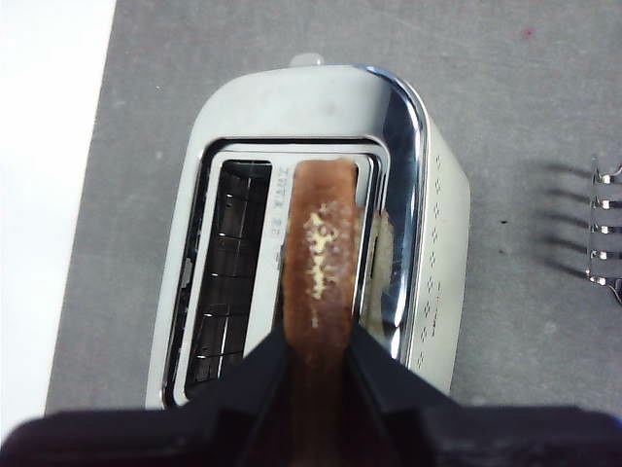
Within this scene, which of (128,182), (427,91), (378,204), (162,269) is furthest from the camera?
(128,182)

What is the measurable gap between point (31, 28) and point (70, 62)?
0.06 m

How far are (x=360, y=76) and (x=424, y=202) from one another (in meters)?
0.08

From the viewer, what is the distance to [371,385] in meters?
0.09

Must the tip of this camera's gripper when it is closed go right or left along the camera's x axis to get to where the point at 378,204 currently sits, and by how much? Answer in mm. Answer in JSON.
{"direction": "right", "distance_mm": 30}

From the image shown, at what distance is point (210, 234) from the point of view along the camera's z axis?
26.9cm

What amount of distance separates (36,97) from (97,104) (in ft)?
0.26

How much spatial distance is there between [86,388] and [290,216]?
1.805 ft

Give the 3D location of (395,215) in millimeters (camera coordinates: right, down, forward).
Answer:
(37, -9, 212)

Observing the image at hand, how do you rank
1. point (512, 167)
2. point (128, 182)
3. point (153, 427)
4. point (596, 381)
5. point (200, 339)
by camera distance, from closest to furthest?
point (153, 427) → point (200, 339) → point (596, 381) → point (512, 167) → point (128, 182)

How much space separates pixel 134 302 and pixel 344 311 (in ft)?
1.57

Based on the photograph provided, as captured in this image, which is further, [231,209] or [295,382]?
[231,209]

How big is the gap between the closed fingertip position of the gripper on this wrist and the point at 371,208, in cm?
9.7

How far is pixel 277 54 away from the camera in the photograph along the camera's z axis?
0.47 meters

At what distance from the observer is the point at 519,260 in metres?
0.35

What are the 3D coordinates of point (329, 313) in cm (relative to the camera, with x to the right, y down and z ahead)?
(0.3, 1.8, 10.0)

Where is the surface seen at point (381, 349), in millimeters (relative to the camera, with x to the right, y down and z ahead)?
(15, 27, 102)

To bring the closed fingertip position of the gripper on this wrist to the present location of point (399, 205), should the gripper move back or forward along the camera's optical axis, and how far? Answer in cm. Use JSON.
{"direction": "forward", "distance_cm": 7.9}

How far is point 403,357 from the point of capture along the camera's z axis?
0.21 metres

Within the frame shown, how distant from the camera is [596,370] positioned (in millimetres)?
319

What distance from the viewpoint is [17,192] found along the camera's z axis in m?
0.52

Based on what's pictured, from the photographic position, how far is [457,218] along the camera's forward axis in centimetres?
30.2

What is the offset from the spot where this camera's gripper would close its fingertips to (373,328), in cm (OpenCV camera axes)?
(2.6, 1.8, 7.7)

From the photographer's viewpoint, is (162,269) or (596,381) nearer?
(596,381)

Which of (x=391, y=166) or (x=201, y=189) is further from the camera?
(x=201, y=189)

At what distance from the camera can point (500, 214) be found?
1.177 feet

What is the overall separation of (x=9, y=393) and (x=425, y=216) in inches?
21.89
